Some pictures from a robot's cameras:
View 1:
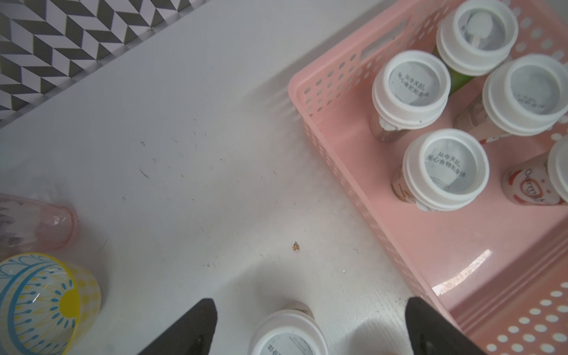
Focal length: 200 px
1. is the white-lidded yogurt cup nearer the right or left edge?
right
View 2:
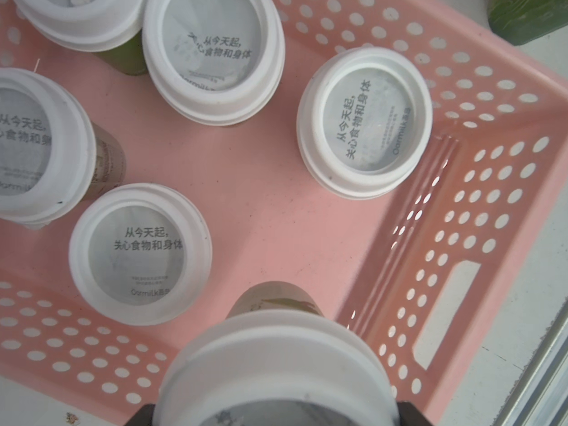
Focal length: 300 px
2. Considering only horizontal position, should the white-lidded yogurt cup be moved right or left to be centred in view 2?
right
